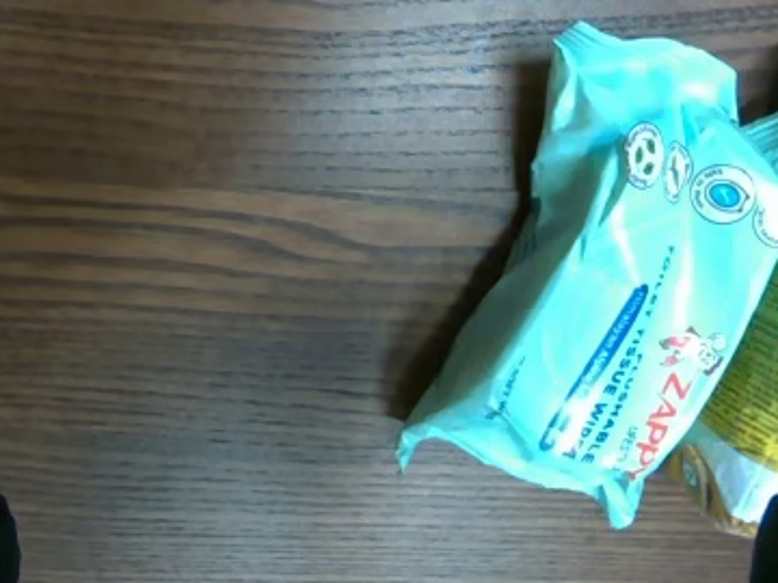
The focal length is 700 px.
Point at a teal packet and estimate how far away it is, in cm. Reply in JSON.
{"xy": [675, 193], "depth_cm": 16.0}
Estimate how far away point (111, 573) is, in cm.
21.4
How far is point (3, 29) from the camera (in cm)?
16.7
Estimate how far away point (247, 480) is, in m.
0.21
